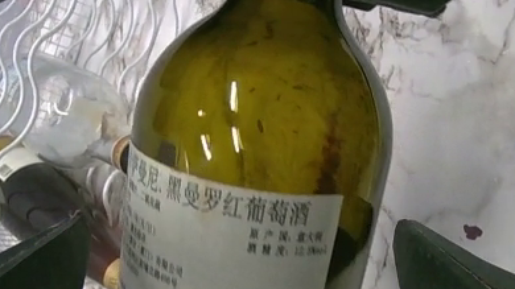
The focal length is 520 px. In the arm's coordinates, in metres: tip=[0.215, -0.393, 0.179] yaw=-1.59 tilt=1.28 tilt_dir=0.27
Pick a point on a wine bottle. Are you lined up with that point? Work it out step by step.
Wine bottle: pixel (38, 197)
Going straight down, the gripper lands at: (241, 232)
Gap right in the image: about -0.342 m
Gap up in the image: about 0.079 m
Image right, in the arm's axes = (cos(yaw), sin(yaw)) = (cos(-1.59), sin(-1.59)) = (-0.019, -1.000)
Image up, in the arm's axes = (-sin(yaw), cos(yaw)) = (1.000, -0.019)
Move = gap right * image right + gap up * image up = -0.342 * (-0.019, -1.000) + 0.079 * (1.000, -0.019) = (0.085, 0.340) m
Goal = tip + move = (0.215, -0.393) + (0.085, 0.340) = (0.300, -0.053) m
Distance to move = sqrt(0.085^2 + 0.340^2) = 0.350 m
Lined up (within 0.02 m)? 0.350 >= 0.02, so no
